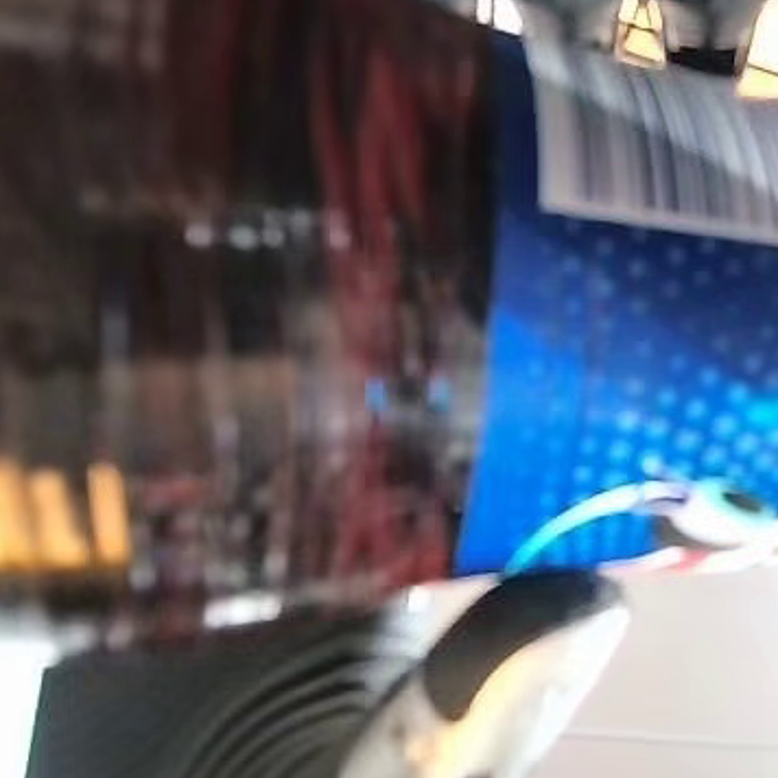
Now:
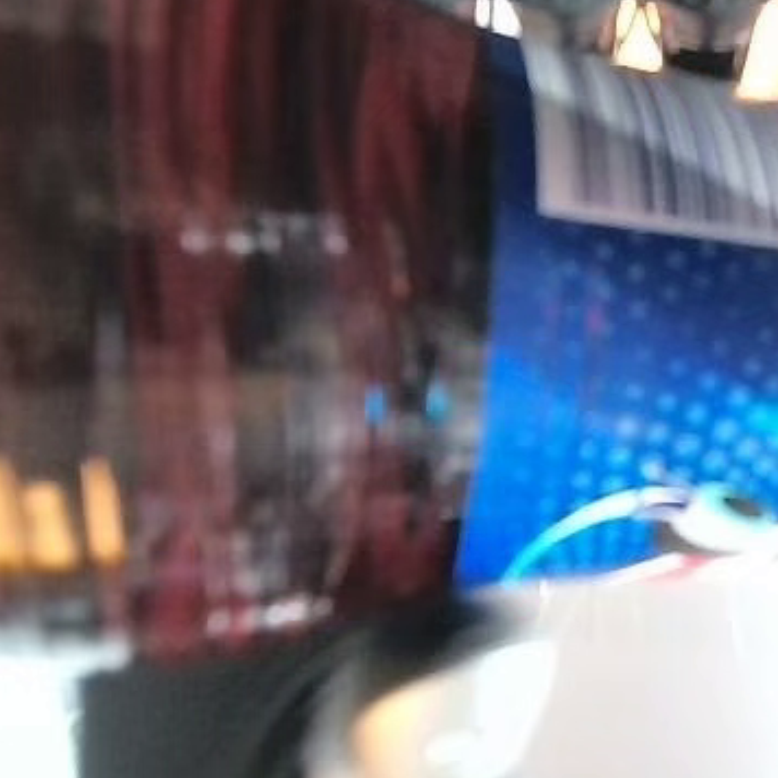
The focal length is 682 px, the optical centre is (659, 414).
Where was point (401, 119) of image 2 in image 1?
on the gripper
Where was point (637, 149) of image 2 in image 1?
moved
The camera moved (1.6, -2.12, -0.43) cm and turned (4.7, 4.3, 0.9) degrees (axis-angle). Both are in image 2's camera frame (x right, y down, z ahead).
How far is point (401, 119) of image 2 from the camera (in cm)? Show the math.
Match in image 1: it moves with the camera, so can't triangulate
Depth by eye: about 5.9 cm
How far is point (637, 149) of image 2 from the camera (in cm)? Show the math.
Match in image 1: it moved, so can't triangulate
Depth by eye: about 6.8 cm
